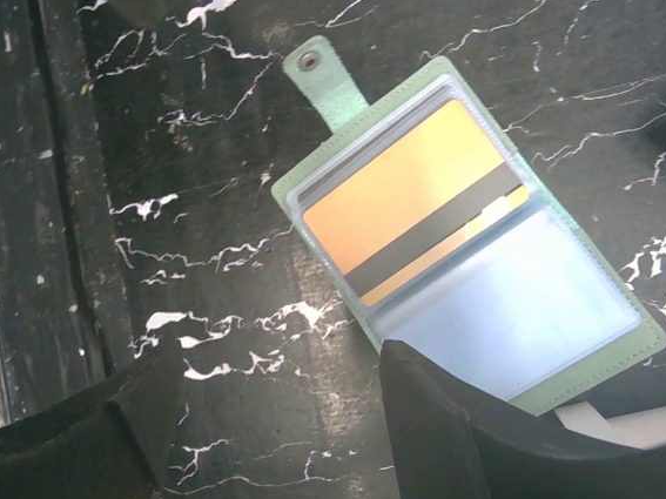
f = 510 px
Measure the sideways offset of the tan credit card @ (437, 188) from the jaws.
7.5 centimetres right

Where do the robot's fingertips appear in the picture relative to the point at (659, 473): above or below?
above

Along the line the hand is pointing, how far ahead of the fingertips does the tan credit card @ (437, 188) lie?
9.3 centimetres

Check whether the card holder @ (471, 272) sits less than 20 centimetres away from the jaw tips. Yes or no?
yes

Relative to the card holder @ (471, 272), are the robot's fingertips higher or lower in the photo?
lower

